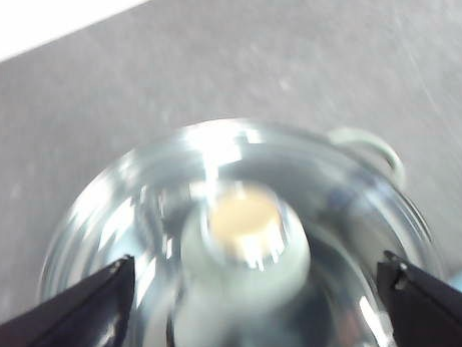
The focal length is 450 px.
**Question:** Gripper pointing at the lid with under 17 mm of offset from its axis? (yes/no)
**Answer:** No

